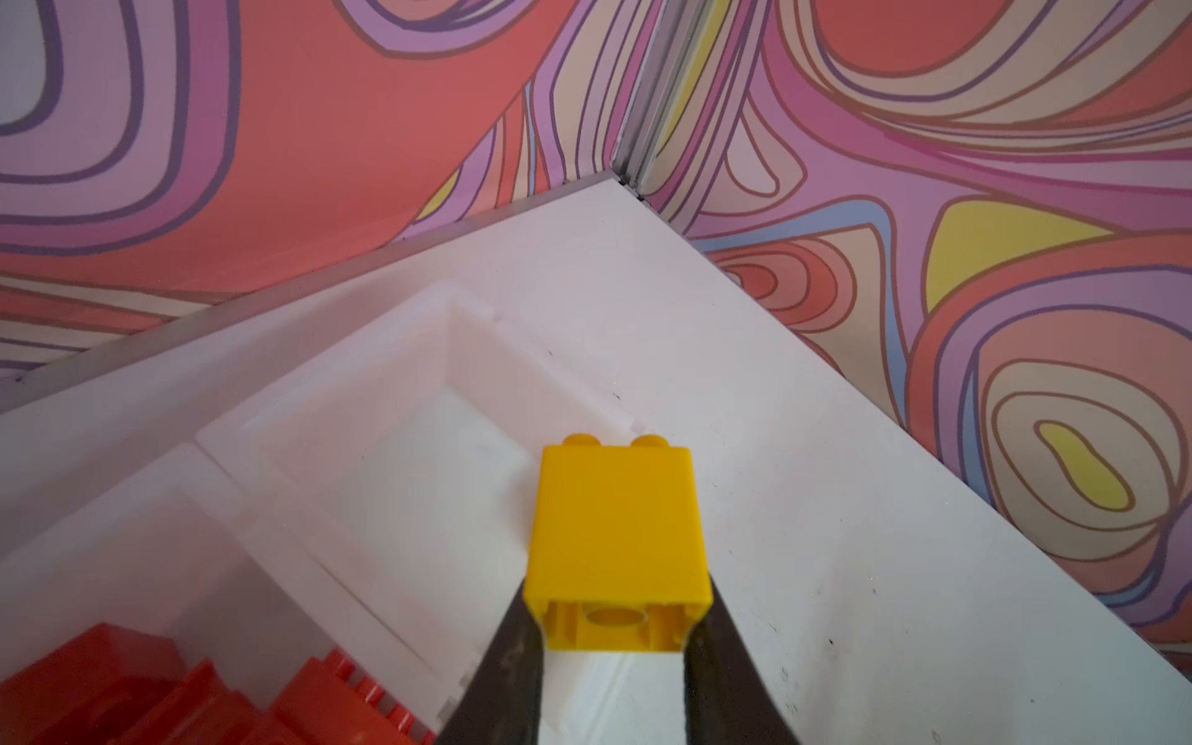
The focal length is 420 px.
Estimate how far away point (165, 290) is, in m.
0.250
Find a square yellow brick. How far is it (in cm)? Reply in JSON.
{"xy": [618, 585], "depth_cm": 7.1}
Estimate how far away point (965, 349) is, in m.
0.389
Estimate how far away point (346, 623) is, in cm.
13.0
